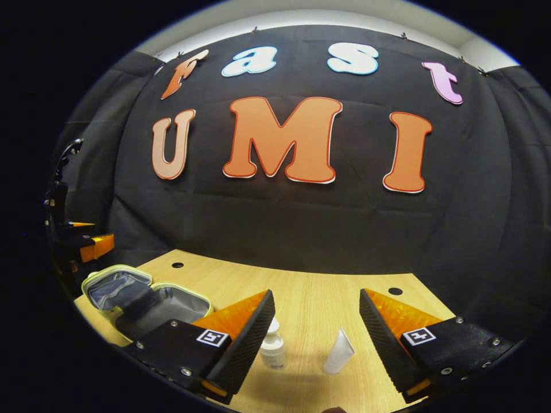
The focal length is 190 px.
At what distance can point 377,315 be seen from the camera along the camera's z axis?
3.34 inches

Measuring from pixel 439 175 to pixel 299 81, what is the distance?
0.61 metres

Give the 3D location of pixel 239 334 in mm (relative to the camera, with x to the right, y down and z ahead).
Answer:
(-26, 80, 79)

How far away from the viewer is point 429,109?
15.22 inches

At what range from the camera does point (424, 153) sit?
435mm

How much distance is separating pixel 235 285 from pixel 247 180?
0.40 meters

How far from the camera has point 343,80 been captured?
45.2cm

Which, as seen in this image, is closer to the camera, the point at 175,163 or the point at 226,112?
the point at 226,112

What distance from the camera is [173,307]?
38.1 cm

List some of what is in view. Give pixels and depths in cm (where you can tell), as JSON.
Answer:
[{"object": "white tube", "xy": [338, 353]}, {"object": "suitcase", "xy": [140, 295]}, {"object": "small white bottle", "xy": [273, 347], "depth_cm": 20.2}]

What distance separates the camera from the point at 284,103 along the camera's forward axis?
0.52m

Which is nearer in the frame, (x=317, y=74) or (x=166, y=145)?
(x=317, y=74)

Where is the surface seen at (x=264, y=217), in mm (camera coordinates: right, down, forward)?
(-39, 43, 624)

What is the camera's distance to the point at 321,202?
1.850ft

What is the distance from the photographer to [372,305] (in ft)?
0.33

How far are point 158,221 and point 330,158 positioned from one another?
31.67 inches

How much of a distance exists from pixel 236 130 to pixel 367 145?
43.0 cm

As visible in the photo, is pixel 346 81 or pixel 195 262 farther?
pixel 195 262
